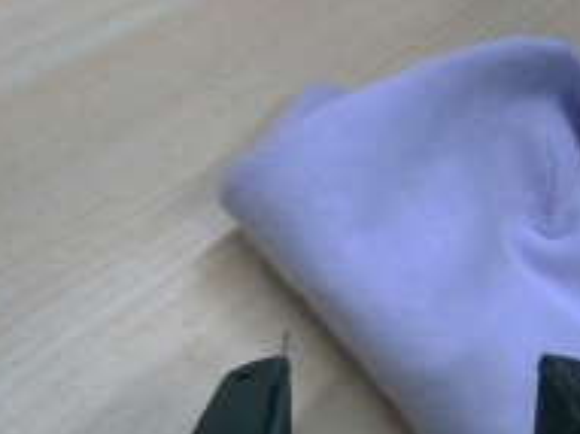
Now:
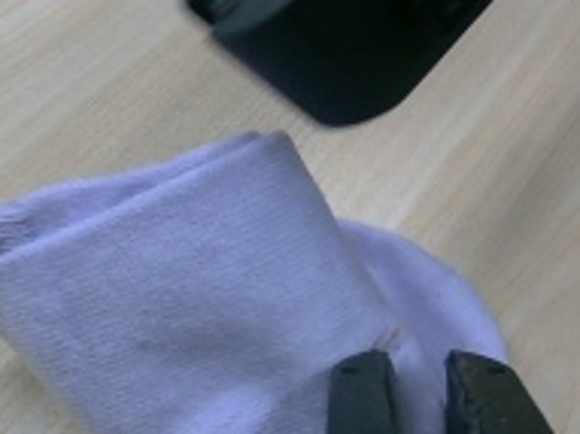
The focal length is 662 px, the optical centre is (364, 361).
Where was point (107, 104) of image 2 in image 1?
out of view
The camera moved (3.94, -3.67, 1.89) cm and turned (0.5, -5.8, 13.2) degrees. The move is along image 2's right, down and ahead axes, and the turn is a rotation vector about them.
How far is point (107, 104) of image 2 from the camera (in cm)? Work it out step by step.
In image 1: out of view, so can't triangulate
Estimated depth ≈ 16.0 cm
